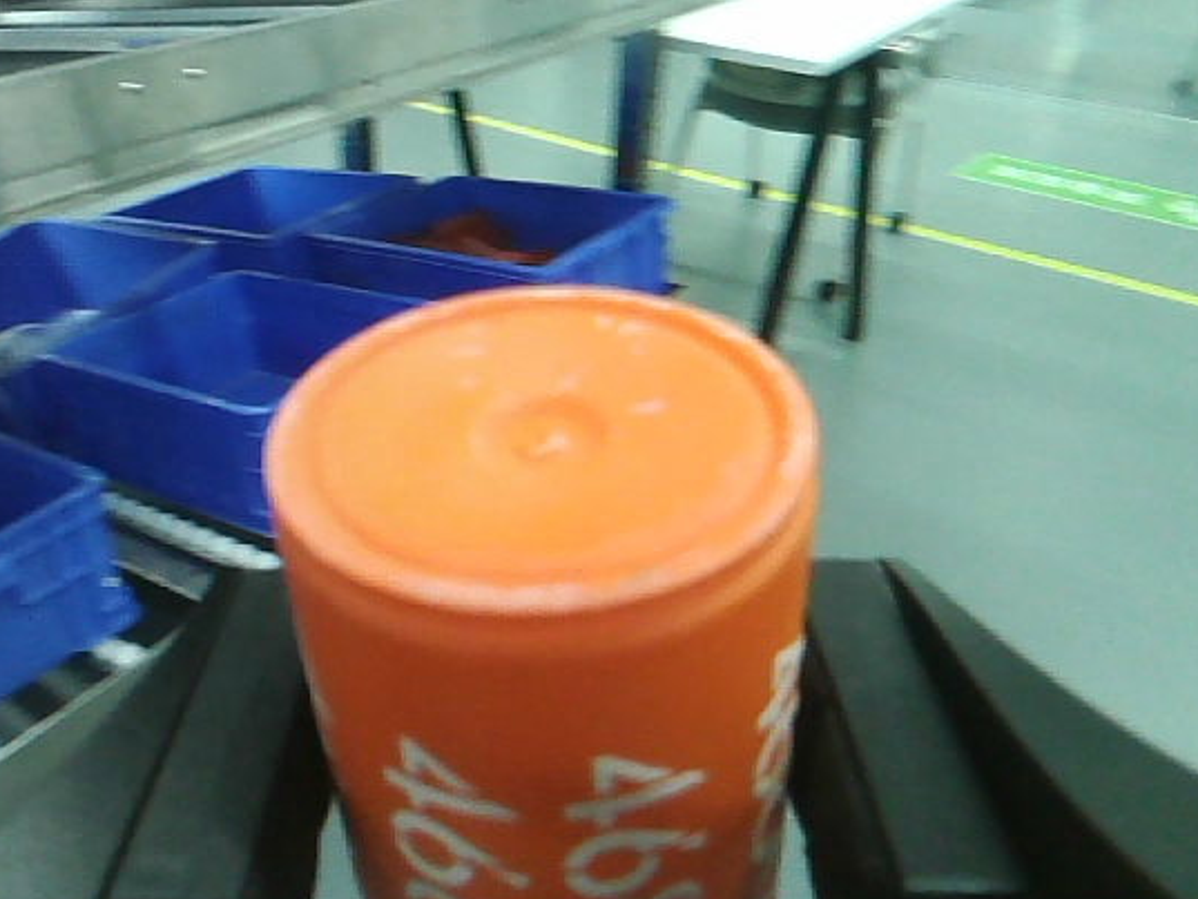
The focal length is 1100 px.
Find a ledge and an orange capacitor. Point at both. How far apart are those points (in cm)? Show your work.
Ledge: pixel (277, 72), depth ~ 88.9 cm
Orange capacitor: pixel (547, 572), depth ~ 7.5 cm
Gap across the image ~ 31.4 cm
Depth gap = 88.9 - 7.5 = 81.4 cm
Total distance = sqrt(gap across the image**2 + depth gap**2) = sqrt(31.4**2 + 81.4**2) = 87.2 cm
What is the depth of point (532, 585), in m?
0.074
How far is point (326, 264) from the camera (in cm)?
171.3
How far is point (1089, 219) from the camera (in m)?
3.064
